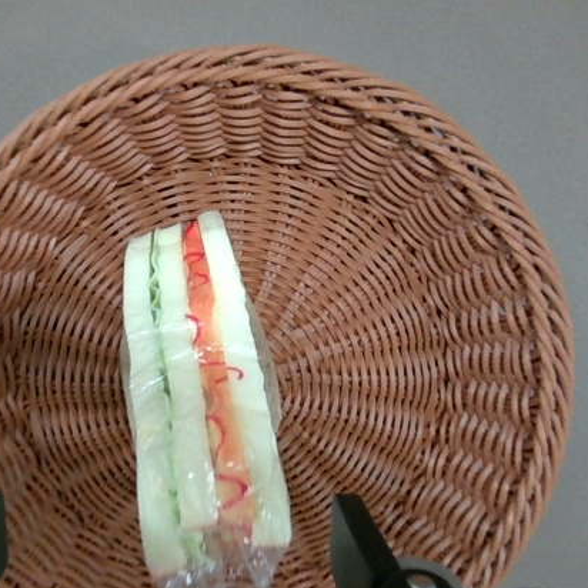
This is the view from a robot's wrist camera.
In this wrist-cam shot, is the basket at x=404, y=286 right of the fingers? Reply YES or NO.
YES

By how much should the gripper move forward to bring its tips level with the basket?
11.9 centimeters

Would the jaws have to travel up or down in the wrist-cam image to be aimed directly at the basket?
up

